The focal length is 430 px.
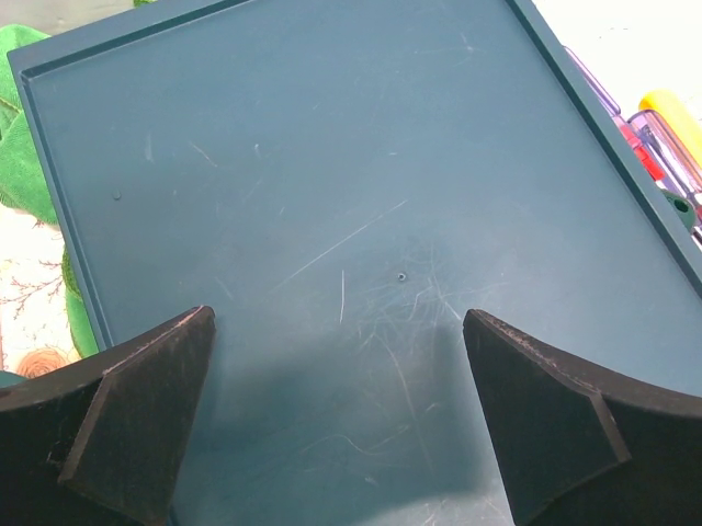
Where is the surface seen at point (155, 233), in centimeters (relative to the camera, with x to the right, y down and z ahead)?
(-7.5, -1.3, 17.3)

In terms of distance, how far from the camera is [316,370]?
0.161 metres

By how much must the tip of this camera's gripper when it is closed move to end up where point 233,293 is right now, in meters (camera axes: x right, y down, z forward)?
(-0.041, -0.008, 0.018)

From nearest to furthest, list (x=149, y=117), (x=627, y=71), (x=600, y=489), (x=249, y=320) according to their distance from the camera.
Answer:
(x=600, y=489) → (x=249, y=320) → (x=149, y=117) → (x=627, y=71)

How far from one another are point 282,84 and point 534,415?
164 millimetres

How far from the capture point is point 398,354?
0.163 metres

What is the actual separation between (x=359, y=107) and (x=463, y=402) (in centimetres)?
12.9

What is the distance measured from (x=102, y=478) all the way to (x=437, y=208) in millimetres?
143

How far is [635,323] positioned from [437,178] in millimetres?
97

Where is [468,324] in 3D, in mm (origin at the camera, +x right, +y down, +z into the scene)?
(44, 20, 150)

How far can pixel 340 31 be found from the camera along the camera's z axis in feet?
0.649

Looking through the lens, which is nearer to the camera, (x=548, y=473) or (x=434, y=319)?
(x=548, y=473)

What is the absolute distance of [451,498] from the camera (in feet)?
0.497

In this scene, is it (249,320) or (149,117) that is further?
(149,117)

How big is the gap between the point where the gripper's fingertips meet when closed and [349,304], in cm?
1.9

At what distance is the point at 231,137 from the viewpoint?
183 mm

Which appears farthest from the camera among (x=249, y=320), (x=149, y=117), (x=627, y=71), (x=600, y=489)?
(x=627, y=71)

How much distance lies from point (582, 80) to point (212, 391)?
20.6 centimetres

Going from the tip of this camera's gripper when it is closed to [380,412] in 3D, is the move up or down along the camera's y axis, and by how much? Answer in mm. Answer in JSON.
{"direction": "down", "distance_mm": 36}

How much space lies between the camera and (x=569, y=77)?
191mm

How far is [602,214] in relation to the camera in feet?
0.585

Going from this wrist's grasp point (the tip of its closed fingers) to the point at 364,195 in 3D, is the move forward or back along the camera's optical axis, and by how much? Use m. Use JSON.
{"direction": "forward", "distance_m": 0.029}

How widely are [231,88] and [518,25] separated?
0.137 m

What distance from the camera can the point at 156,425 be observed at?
0.347 ft

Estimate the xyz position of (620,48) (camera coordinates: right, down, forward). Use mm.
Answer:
(251, -197, 384)

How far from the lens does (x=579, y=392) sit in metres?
0.079

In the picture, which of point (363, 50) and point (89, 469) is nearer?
point (89, 469)
